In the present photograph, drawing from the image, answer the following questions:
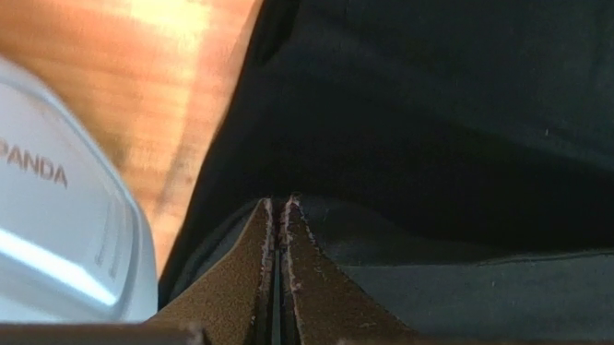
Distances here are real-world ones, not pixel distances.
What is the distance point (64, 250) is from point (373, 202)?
0.12 m

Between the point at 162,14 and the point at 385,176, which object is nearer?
the point at 162,14

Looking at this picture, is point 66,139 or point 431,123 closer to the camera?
point 66,139

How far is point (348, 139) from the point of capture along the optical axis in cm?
20.6

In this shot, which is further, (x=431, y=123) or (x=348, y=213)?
(x=348, y=213)

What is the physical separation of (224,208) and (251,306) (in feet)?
0.45

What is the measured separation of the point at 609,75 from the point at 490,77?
1.47 inches

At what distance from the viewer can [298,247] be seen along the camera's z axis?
0.11 m

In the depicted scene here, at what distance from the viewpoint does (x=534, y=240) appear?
0.24 metres

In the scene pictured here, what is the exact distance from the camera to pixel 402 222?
233 mm

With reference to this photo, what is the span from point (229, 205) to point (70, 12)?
86 millimetres

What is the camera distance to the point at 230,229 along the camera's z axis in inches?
8.90

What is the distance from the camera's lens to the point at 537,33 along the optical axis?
0.18 meters

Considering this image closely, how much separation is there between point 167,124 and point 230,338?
138 mm

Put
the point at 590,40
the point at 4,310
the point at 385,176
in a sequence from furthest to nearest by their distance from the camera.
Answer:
the point at 385,176, the point at 590,40, the point at 4,310

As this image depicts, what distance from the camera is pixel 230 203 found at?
0.22m

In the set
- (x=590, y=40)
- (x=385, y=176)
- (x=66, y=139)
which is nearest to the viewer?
(x=66, y=139)

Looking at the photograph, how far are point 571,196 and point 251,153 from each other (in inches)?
4.77

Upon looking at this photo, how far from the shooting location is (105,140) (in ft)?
0.66

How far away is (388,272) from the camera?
0.24 m

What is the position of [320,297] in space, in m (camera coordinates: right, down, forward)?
(0.002, 0.018, 0.090)

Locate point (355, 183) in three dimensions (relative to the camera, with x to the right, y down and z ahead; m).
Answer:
(0.017, 0.004, 0.218)

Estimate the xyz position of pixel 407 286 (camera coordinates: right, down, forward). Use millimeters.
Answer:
(41, 46, 247)
